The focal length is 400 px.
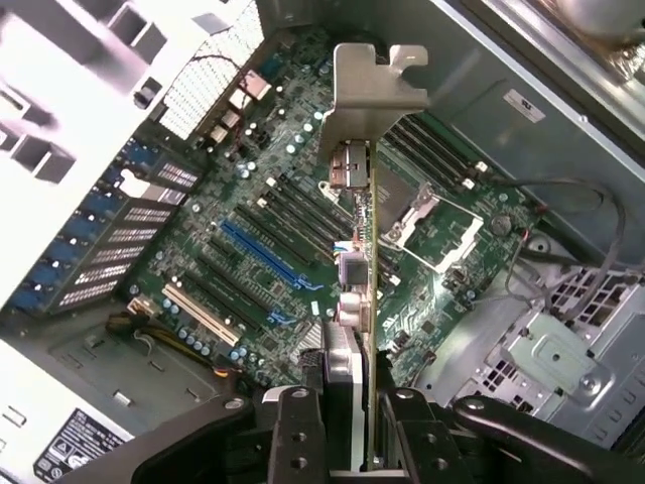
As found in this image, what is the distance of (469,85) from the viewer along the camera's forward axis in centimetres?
30.2

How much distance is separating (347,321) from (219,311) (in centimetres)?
26.3

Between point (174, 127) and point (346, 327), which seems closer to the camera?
point (346, 327)

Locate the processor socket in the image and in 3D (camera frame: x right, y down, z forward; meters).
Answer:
[423, 216], at (0.096, -0.029, 0.374)

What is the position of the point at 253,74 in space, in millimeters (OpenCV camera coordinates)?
(-60, -152, 349)

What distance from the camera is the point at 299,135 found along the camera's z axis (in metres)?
0.38

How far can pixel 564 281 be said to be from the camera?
0.40 meters

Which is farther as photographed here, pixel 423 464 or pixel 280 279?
pixel 280 279

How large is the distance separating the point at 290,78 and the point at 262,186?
0.11 m

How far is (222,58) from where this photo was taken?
0.28m

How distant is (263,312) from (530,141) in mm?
273

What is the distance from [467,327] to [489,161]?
6.58 inches

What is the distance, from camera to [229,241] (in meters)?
0.38

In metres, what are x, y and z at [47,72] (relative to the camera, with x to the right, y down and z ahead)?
(-0.269, -0.172, 0.385)

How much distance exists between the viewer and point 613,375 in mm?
321

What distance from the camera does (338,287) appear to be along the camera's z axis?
0.39m

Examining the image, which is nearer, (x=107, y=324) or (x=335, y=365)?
(x=335, y=365)

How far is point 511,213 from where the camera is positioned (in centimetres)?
38.5

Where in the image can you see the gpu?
(369, 256)
